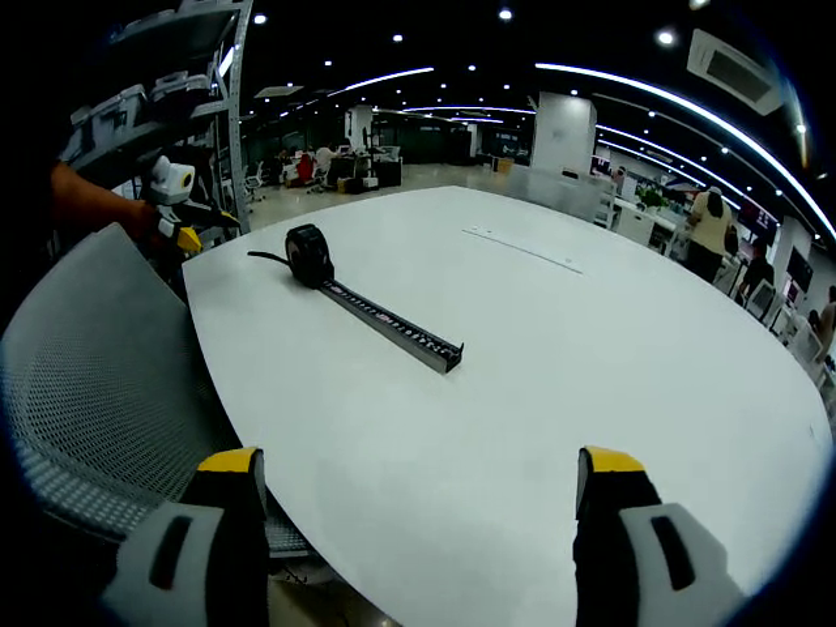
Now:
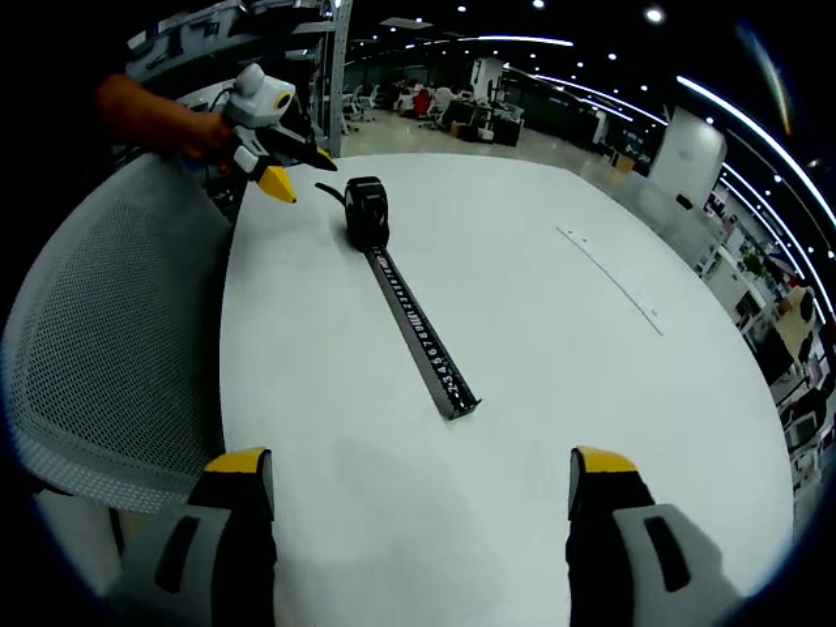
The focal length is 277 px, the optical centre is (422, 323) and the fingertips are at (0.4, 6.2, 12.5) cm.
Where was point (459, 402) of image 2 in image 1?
[448, 355]
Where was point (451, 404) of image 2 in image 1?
[443, 359]
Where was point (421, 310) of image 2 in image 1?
[385, 309]
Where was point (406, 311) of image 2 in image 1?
[374, 314]
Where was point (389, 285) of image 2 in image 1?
[350, 303]
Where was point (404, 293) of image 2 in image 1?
[365, 304]
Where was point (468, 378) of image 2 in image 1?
[443, 343]
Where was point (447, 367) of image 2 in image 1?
[425, 337]
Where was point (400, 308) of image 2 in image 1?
[367, 315]
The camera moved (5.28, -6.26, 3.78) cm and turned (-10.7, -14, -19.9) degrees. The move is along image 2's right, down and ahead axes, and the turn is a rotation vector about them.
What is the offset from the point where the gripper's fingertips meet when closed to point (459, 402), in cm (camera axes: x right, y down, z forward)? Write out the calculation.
Same point in image 1: (448, 355)
Lens distortion: small
Without the rotation = (448, 355) rotated by (10.7, 14, 19.9) degrees = (513, 324)
Shift in y = 324 - 402 = -78 px
Pixels from centre = 324 - 323 = 1 px
Depth = (focal length · move down - pixels from centre · move ahead) / shift = (277 · (-6.26) - 1 · 3.78) / (-78) = (-1734.02 - 3.78) / (-78) = -1737.8 / (-78) = 22.3 cm
Right of the camera ≈ 3.1 cm
Down from the camera ≈ 6.6 cm
From the fingertips = (right, down, depth) - fingertips = (3.1, 6.6, 22.3) - (0.4, 6.2, 12.5) = (2.7, 0.4, 9.8) cm
Is that point where the fingertips would close? no
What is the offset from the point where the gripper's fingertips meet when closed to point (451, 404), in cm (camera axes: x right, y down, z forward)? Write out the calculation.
Same point in image 1: (443, 359)
Lens distortion: small
Without the rotation = (443, 359) rotated by (10.7, 14, 19.9) degrees = (507, 325)
Shift in y = 325 - 404 = -79 px
Pixels from centre = 325 - 323 = 2 px
Depth = (focal length · move down - pixels from centre · move ahead) / shift = (277 · (-6.26) - 2 · 3.78) / (-79) = (-1734.02 - 7.56) / (-79) = -1741.58 / (-79) = 22.0 cm
Right of the camera ≈ 2.4 cm
Down from the camera ≈ 6.7 cm
From the fingertips = (right, down, depth) - fingertips = (2.4, 6.7, 22.0) - (0.4, 6.2, 12.5) = (2.0, 0.5, 9.5) cm
Is that point where the fingertips would close? no
